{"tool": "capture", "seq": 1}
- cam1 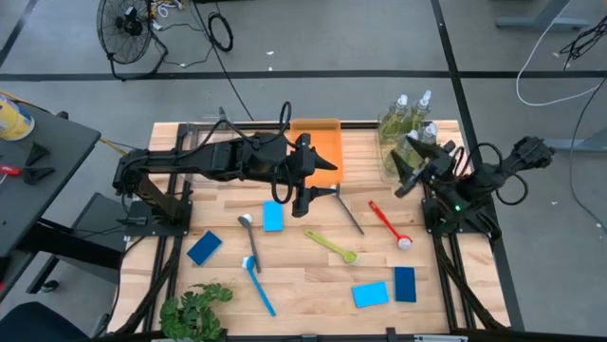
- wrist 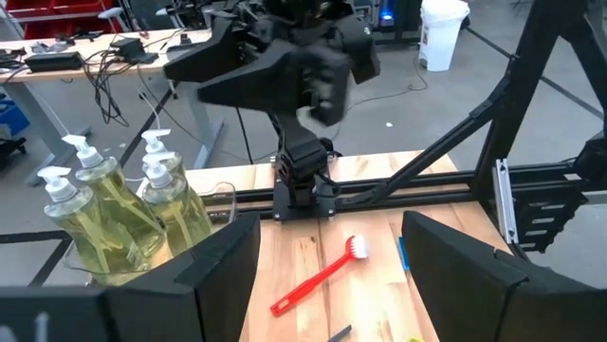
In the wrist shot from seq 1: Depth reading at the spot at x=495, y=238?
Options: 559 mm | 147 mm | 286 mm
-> 559 mm
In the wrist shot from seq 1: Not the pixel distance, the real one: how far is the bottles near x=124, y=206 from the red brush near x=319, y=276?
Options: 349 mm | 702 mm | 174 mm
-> 349 mm
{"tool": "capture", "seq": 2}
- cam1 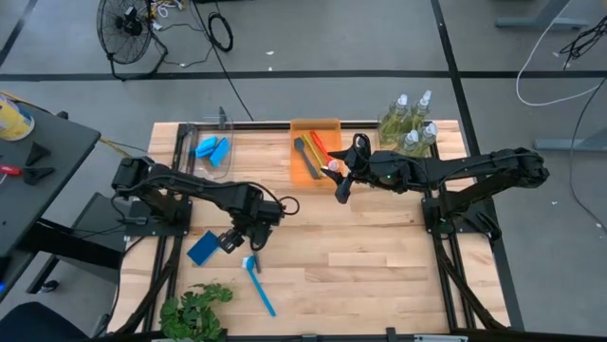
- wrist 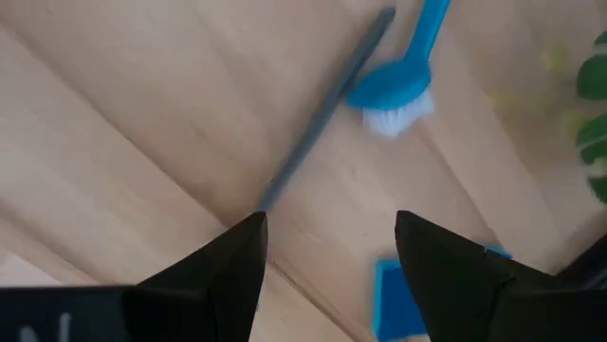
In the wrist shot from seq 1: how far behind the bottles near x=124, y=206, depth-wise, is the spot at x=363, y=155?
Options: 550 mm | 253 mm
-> 253 mm
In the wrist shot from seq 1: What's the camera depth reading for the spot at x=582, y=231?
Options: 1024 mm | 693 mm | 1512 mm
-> 1512 mm
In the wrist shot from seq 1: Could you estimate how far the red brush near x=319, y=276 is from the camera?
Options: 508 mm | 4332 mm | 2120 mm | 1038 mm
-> 508 mm
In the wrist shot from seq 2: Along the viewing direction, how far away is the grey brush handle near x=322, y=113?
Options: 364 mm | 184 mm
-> 184 mm
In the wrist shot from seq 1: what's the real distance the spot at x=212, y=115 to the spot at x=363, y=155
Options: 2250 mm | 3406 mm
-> 2250 mm
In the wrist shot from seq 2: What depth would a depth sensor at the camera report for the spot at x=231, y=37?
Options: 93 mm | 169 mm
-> 169 mm
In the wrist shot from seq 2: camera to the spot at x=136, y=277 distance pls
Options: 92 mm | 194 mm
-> 194 mm
